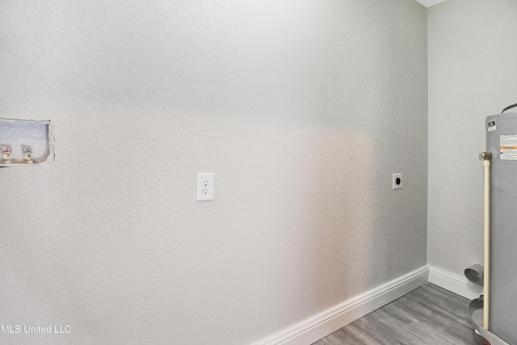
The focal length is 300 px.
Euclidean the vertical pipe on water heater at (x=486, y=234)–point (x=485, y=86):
1.13 m.
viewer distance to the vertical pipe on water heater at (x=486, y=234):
1.76 m.
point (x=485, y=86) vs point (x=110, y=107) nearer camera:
Point (x=110, y=107).
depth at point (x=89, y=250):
1.25 m.
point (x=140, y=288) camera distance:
1.35 m.
